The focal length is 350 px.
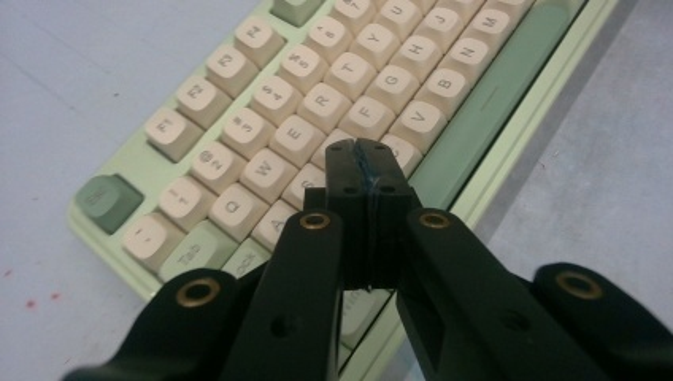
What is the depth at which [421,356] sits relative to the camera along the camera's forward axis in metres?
0.07

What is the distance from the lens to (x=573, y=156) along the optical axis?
0.495ft

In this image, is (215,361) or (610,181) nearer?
(215,361)

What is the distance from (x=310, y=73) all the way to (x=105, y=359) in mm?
152

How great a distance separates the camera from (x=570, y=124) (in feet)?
0.51

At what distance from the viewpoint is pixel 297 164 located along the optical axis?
0.456ft

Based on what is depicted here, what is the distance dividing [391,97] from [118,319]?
155mm

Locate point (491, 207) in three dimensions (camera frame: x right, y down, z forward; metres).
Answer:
(0.066, 0.007, 0.148)

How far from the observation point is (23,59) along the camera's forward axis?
0.751ft

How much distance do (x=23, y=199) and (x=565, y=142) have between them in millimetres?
277

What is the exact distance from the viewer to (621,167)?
14.6cm

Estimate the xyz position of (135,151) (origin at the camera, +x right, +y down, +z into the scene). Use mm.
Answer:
(-88, -17, 150)

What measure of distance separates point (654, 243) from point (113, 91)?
281mm

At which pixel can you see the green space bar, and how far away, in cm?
(491, 88), 13.7 cm

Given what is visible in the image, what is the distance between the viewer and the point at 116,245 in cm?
13.5

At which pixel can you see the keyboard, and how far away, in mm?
(318, 102), 143 mm

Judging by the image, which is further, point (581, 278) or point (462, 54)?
point (462, 54)

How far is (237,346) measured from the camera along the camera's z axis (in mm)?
49
